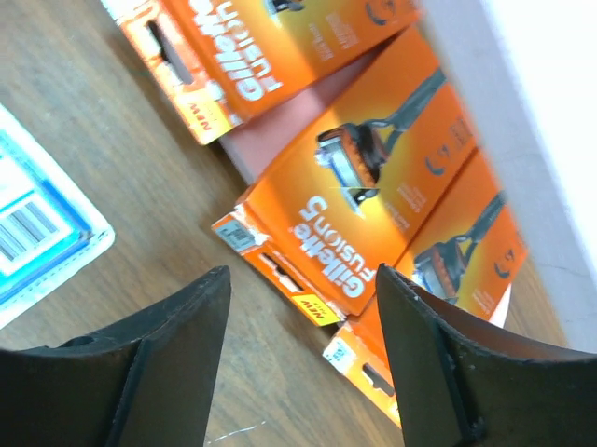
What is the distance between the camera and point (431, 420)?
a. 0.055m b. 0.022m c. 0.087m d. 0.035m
c.
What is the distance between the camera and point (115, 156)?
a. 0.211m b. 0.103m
a.
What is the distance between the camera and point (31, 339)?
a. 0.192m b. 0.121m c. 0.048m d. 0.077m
a.
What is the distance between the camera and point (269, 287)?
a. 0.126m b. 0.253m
b.
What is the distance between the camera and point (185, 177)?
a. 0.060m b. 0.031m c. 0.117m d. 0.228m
d.
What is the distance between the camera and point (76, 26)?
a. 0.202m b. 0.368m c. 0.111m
a.
